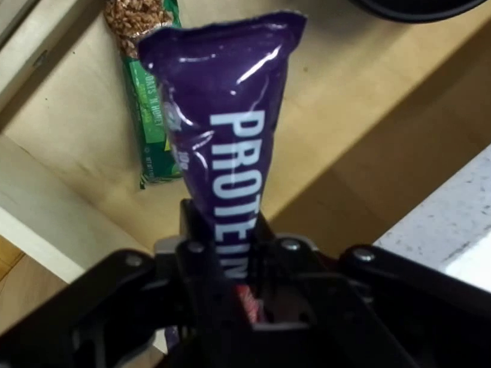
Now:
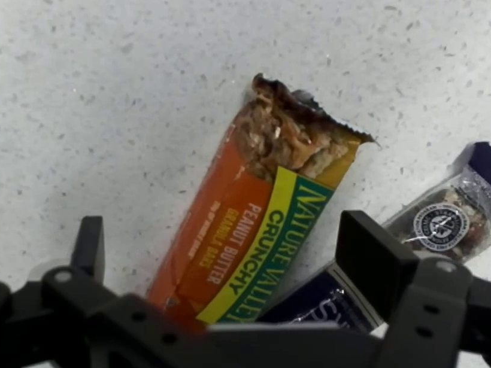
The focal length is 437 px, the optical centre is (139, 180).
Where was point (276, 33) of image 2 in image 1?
out of view
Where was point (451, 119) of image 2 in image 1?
out of view
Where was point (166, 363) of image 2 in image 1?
on the gripper
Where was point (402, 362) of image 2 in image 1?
on the gripper
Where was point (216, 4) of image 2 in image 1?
out of view
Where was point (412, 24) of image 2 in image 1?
out of view
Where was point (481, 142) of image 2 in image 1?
out of view
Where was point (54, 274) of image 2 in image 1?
on the gripper
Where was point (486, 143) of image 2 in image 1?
out of view
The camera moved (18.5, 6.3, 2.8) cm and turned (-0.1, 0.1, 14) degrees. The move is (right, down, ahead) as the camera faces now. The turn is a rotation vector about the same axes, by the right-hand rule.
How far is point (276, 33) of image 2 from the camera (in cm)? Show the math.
In image 1: out of view, so can't triangulate
Depth: about 16.2 cm
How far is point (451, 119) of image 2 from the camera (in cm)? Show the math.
In image 1: out of view, so can't triangulate
Depth: about 18.4 cm
